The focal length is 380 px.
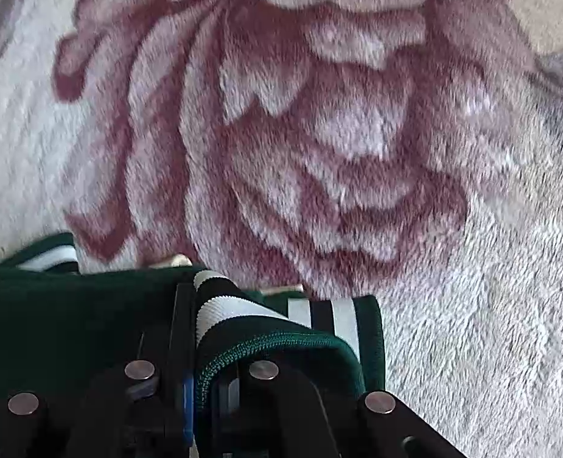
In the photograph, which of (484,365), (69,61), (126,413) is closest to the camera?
(126,413)

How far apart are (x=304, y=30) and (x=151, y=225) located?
184mm

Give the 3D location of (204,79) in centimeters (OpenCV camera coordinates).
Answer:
(-5.4, -11.1, 25.8)

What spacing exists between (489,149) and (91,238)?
29.3cm

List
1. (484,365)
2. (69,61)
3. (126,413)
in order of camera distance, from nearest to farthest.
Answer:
(126,413) < (484,365) < (69,61)

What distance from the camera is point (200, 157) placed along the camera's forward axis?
0.817 ft

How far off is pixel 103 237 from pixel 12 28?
30.8 centimetres

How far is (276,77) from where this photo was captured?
249 mm

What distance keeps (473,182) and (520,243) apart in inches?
2.08

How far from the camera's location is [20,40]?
301 mm

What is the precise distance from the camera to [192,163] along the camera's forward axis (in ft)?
0.818

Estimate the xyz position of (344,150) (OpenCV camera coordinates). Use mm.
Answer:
(42, -50, 236)

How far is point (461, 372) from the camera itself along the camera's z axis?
0.208m

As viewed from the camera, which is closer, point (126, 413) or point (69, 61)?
point (126, 413)

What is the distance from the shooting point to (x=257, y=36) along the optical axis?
0.843ft

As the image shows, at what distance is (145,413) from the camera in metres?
0.072

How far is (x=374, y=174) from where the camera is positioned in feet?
0.760

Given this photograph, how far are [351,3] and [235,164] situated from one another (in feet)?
0.523

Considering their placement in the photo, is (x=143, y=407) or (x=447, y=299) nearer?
(x=143, y=407)

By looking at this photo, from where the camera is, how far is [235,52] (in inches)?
10.13

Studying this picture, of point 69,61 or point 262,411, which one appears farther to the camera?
point 69,61

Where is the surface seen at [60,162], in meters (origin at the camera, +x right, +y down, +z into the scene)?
(-0.182, -0.054, 0.268)

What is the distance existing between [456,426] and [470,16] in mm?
290
